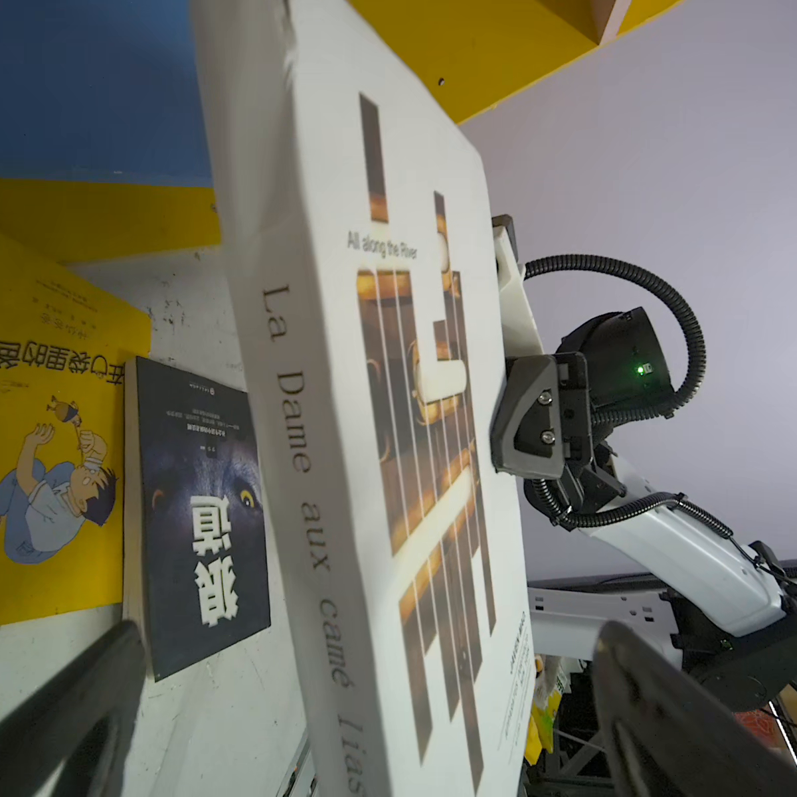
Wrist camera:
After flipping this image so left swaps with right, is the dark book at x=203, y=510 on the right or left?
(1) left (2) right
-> 2
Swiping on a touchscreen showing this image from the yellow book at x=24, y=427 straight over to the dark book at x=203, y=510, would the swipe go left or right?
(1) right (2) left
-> 1
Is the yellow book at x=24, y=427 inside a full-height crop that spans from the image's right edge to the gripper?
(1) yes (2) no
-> 2
